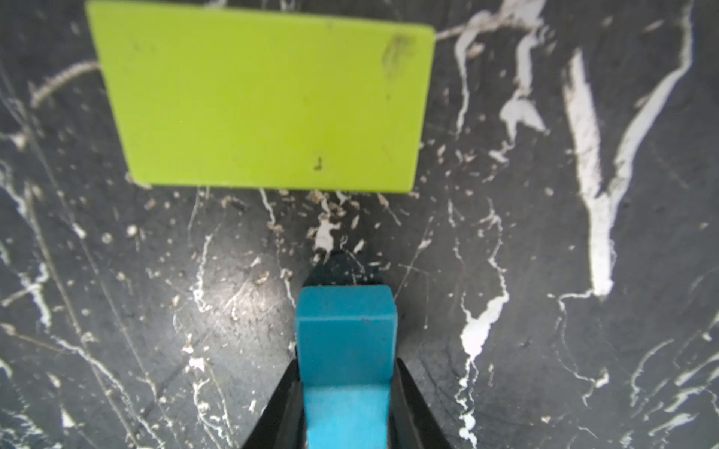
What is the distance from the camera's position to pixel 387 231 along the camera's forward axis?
7.6 cm

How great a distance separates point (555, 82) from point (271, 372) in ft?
0.41

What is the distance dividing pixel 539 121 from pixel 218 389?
13.7 centimetres

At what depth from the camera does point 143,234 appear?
7.2cm

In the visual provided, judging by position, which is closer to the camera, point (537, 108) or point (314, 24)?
point (314, 24)

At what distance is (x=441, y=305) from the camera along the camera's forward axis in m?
0.09

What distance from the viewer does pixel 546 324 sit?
3.81 inches

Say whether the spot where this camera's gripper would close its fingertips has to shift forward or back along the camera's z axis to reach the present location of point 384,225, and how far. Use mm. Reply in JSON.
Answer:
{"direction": "back", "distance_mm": 19}

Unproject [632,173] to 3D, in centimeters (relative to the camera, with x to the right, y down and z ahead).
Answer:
(8.5, -1.5, 7.5)

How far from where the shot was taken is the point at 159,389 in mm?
96

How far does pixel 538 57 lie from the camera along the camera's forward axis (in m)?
0.06

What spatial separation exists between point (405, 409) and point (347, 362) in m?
0.02

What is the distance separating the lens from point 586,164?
0.241ft

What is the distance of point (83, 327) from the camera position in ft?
0.27

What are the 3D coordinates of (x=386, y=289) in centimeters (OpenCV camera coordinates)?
(1.2, 1.8, 7.9)

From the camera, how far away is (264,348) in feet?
0.30

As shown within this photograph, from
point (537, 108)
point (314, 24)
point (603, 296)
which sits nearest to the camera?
point (314, 24)

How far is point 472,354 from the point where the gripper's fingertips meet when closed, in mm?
49

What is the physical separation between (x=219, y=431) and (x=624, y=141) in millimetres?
174

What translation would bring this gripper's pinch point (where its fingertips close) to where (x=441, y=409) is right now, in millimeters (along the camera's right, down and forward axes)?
(41, 25, 17)

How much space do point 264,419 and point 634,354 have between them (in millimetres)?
150

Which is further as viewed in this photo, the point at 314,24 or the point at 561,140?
the point at 561,140

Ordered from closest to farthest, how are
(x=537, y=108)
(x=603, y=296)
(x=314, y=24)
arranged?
1. (x=314, y=24)
2. (x=537, y=108)
3. (x=603, y=296)

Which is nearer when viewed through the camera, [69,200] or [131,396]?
[69,200]

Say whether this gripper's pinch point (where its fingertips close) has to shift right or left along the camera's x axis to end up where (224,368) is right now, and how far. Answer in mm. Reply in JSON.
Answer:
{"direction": "left", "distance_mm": 47}

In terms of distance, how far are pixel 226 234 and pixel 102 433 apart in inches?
4.15

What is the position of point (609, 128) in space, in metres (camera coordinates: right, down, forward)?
(0.073, -0.026, 0.070)
